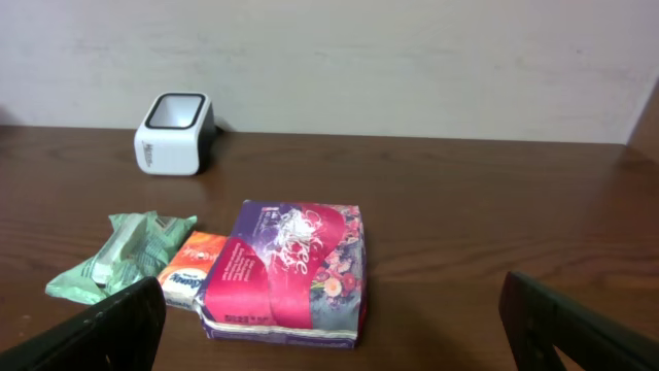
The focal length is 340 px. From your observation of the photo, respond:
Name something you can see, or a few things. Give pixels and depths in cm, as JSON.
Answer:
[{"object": "purple tissue pack", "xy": [288, 269], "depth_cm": 24.4}, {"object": "white scanner", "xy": [173, 131], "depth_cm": 44.4}]

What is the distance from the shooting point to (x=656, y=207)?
0.418 meters

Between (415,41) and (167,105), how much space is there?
38.6cm

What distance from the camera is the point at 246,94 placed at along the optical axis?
56.2 cm

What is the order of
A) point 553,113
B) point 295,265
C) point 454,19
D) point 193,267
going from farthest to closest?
point 553,113 → point 454,19 → point 193,267 → point 295,265

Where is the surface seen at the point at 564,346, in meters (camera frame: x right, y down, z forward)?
(0.050, 0.034, 0.070)

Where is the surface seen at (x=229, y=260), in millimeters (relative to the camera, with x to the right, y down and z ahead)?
(-74, 57, 252)

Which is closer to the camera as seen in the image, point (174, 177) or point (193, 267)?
point (193, 267)

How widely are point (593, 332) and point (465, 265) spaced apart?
0.925ft

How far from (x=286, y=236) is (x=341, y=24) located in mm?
370

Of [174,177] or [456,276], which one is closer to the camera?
[456,276]

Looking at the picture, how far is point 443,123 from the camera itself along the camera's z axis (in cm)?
57.8

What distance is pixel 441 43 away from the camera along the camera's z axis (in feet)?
1.688

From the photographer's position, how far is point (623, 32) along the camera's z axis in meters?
0.500

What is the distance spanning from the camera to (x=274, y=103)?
57.0cm

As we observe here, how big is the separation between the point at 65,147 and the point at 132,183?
19.2cm

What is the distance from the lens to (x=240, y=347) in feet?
0.824

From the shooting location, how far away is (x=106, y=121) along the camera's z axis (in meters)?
0.595
